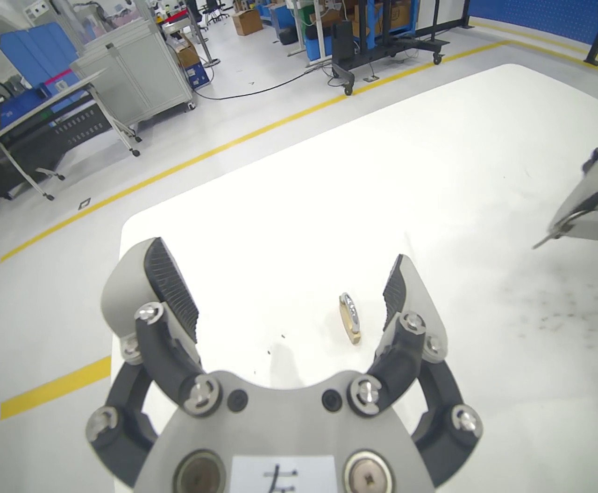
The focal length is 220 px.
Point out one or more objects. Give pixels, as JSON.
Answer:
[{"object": "key", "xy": [542, 242]}]

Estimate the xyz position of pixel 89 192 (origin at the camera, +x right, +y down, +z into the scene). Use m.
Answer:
(-1.946, -0.523, 2.059)

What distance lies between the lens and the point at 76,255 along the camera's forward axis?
159.2 cm

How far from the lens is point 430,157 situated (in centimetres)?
36.8

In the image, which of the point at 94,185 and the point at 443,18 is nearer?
the point at 94,185

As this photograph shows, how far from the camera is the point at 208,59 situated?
387.3 centimetres

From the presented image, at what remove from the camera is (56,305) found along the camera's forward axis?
1.365 m

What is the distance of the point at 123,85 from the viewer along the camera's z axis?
2255 millimetres

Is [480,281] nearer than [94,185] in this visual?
Yes

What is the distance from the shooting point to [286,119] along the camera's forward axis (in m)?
2.047

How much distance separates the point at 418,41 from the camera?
2051mm

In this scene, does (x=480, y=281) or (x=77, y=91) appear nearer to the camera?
(x=480, y=281)

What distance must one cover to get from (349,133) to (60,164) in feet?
13.017

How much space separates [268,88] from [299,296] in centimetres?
299.6

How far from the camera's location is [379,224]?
0.318 meters

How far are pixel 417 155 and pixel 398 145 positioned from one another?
0.043 m

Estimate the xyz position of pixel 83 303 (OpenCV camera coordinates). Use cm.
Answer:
(-129.2, 35.6, 132.2)

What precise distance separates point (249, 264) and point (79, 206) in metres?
2.544
